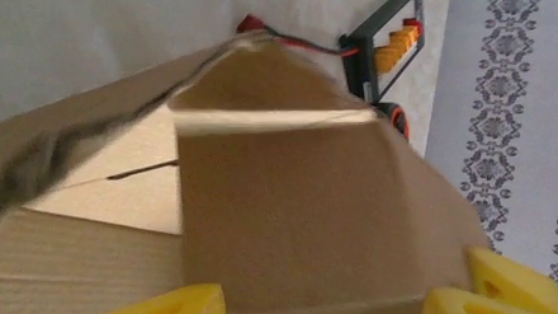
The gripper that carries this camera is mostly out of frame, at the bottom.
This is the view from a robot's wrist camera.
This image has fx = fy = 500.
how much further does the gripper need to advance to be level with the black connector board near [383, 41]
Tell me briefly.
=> The black connector board is 37.3 cm ahead.
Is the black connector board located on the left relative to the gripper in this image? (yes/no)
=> no
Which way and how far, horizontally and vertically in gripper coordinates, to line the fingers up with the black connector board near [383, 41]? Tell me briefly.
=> You'd move 5.4 cm to the right and 5.7 cm down.
